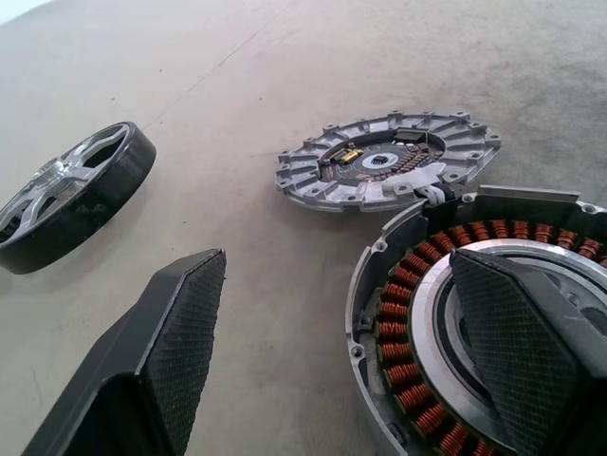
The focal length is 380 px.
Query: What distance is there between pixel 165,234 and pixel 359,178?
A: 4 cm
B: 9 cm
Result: B
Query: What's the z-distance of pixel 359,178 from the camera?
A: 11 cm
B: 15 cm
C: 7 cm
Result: B
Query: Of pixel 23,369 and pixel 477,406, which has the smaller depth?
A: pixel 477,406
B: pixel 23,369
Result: A
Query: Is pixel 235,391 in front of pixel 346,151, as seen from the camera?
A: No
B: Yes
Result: B
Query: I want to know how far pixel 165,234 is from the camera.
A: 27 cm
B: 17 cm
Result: B
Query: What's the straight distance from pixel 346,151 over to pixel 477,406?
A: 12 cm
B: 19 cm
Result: A
